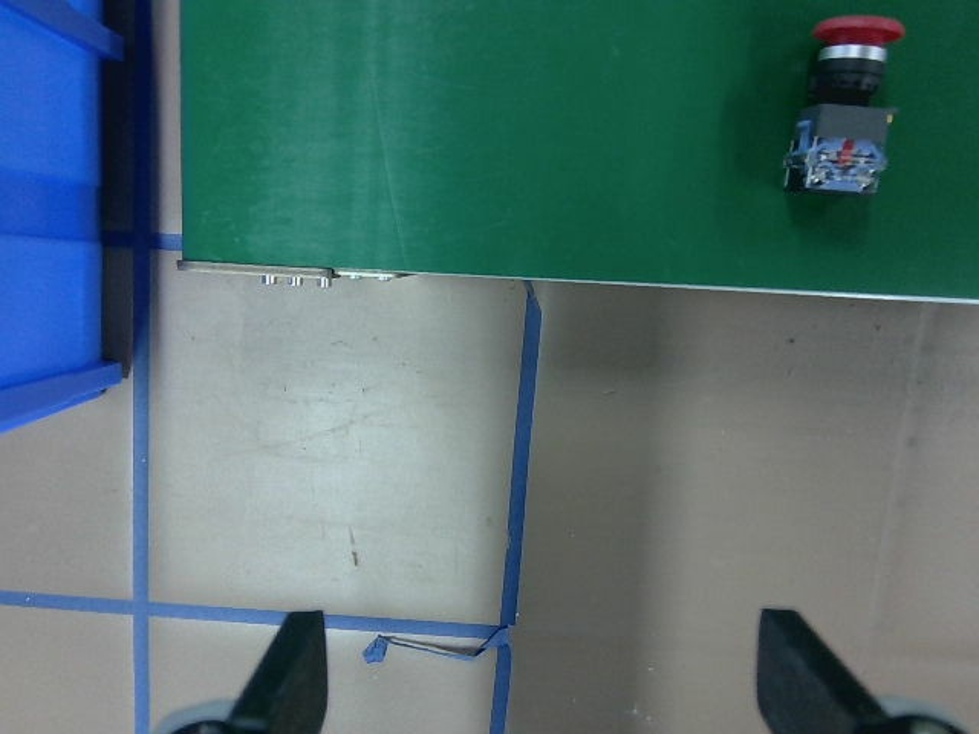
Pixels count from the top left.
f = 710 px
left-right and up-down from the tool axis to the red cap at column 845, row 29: right by 15 centimetres; up by 19 centimetres
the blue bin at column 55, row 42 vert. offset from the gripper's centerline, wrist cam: up by 20 centimetres
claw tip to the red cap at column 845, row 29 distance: 31 centimetres
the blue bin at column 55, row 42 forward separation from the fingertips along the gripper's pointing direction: 22 centimetres
